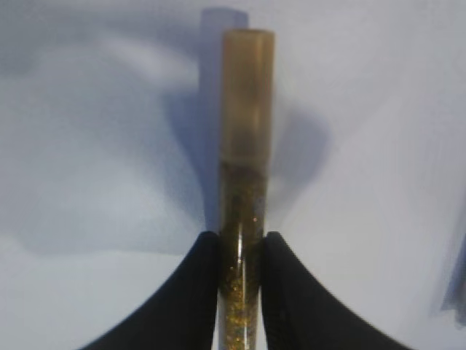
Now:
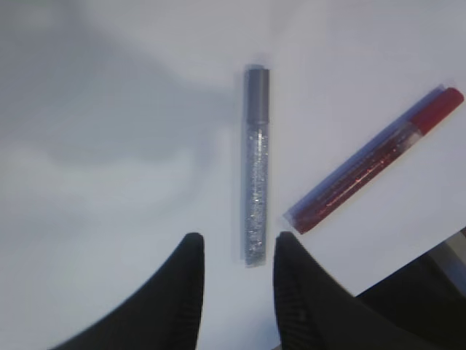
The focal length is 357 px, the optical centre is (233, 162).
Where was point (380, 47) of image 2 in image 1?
out of view
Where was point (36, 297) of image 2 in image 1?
out of view
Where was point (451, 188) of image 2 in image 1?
out of view
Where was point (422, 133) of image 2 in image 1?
out of view
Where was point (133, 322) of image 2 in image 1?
on the gripper
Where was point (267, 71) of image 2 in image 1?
out of view
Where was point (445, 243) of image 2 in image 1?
out of view
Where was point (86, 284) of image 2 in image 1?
out of view
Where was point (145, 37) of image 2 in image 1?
out of view
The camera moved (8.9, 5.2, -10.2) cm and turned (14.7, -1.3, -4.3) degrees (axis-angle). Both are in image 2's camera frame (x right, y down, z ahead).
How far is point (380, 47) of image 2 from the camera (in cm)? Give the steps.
In image 1: out of view, so can't triangulate
Depth ≈ 21.5 cm
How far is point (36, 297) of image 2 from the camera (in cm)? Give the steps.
In image 1: out of view, so can't triangulate
Depth ≈ 24.1 cm
